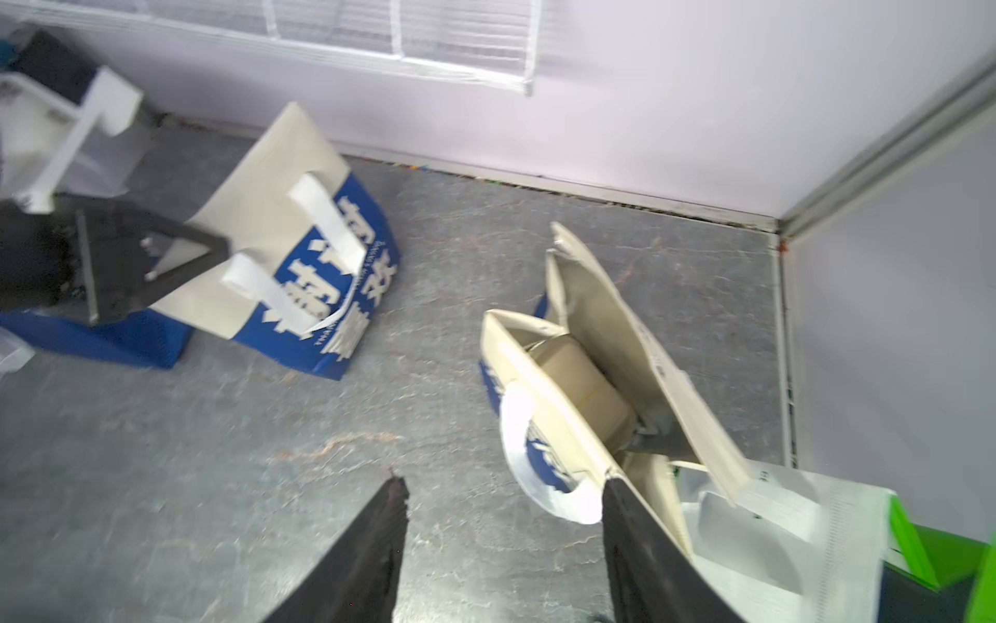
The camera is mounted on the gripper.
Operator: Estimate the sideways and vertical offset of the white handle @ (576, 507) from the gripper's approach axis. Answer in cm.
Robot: 6.1 to the right, 18.3 down
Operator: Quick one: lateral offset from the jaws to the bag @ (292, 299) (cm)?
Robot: 21.1 to the left
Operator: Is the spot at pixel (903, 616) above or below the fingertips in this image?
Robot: below
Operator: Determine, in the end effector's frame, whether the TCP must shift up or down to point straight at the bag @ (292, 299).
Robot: down
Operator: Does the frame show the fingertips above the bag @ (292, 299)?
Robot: no
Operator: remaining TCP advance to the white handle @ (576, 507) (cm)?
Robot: 12.7
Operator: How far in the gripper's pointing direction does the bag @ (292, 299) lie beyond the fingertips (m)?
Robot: 0.249
